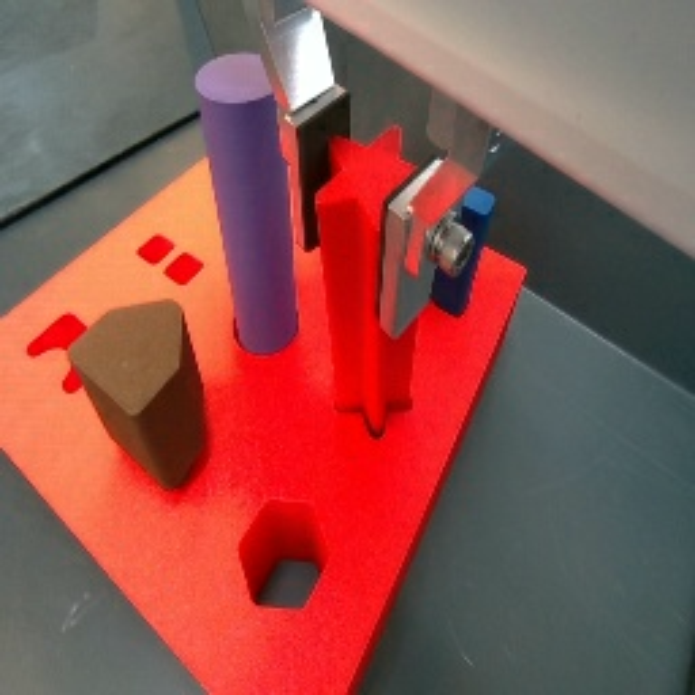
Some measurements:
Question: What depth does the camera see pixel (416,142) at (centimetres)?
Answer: About 34.0 cm.

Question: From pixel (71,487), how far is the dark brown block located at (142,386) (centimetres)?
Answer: About 6.7 cm.

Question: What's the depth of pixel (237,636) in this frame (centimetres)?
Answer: About 15.1 cm.

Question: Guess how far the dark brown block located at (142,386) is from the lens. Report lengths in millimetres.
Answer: About 144 mm.

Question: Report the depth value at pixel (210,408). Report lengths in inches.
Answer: About 7.9 in.

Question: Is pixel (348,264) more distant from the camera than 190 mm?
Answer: No.

